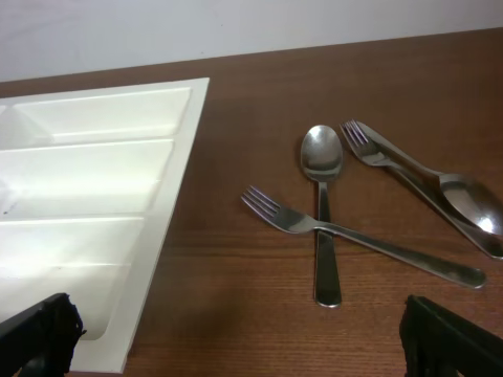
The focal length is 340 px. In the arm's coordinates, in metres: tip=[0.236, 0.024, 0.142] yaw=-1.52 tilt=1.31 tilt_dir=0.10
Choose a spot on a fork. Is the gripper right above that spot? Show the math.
Fork: pixel (355, 236)
Going straight down, the gripper lands: below the picture
Error right in the picture ≈ 0.071 m
Error up in the picture ≈ 0.142 m
Picture right, in the arm's axes = (cos(yaw), sin(yaw)) = (cos(-1.52), sin(-1.52)) = (0.051, -0.999)
Picture up, in the arm's axes = (-sin(yaw), cos(yaw)) = (0.999, 0.051)
Move = error right × picture right + error up × picture up = 0.071 × (0.051, -0.999) + 0.142 × (0.999, 0.051) = (0.145, -0.064) m
New position = tip + move = (0.236, 0.024) + (0.145, -0.064) = (0.381, -0.040) m
Distance to move = √(0.145² + (-0.064)²) = 0.158 m
Lined up (within 0.02 m)? 0.158 ≥ 0.02, so no
